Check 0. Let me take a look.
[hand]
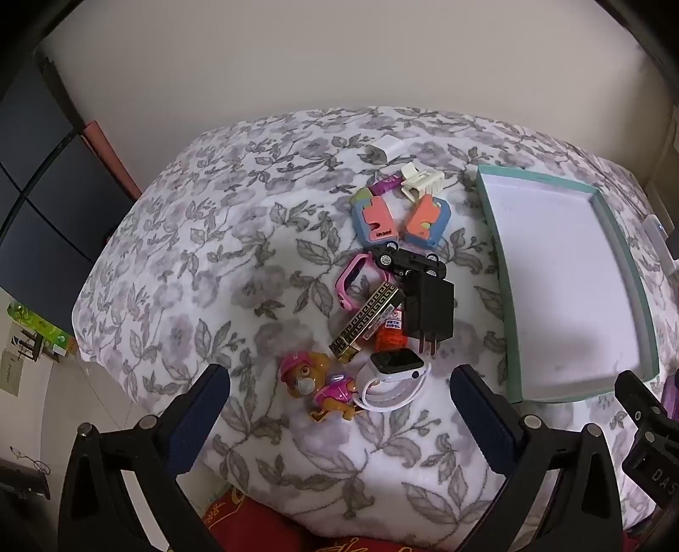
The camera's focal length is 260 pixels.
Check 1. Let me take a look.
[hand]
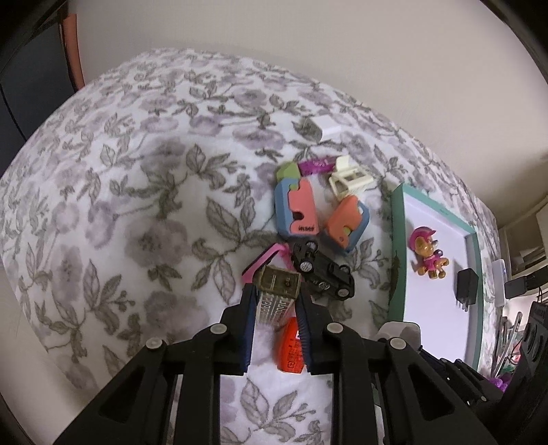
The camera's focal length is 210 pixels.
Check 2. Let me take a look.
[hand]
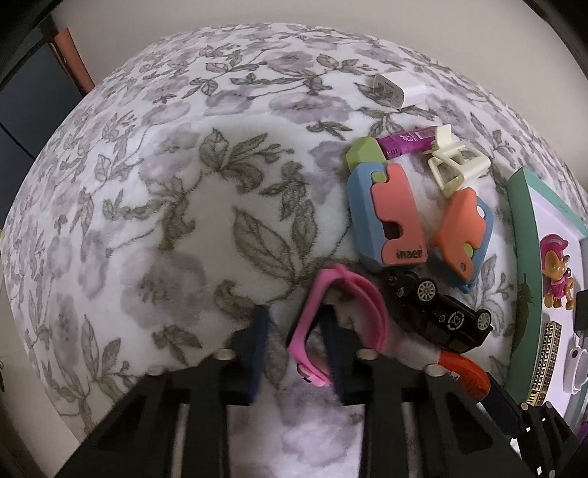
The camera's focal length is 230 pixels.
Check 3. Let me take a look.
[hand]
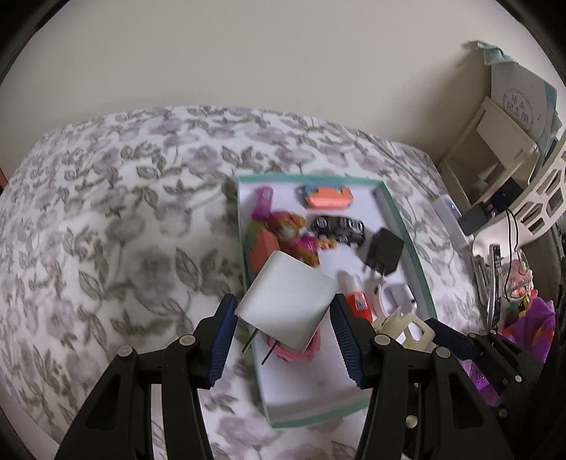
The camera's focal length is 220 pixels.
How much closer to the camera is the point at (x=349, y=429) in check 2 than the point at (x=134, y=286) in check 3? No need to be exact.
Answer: 11 centimetres
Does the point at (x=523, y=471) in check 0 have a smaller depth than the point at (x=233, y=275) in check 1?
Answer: yes
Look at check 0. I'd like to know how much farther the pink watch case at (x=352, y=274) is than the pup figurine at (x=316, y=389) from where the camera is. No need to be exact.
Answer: 6 centimetres
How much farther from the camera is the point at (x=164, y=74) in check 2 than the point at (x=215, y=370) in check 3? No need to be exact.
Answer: 18 centimetres
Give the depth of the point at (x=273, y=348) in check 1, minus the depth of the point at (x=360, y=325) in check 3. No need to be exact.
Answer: 9 centimetres
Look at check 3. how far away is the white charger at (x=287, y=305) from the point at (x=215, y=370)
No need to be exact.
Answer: 5 centimetres
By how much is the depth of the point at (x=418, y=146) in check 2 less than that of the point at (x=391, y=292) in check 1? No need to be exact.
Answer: 6 centimetres
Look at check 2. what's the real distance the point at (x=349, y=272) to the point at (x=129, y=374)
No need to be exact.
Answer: 16 centimetres
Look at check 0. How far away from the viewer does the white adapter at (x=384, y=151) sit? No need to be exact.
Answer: 34 centimetres
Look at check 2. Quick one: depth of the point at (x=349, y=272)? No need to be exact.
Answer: 12 centimetres
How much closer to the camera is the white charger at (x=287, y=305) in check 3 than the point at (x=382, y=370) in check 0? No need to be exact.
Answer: 7 centimetres
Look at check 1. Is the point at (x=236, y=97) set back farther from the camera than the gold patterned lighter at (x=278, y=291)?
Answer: yes
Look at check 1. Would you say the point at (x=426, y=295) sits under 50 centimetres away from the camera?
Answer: yes
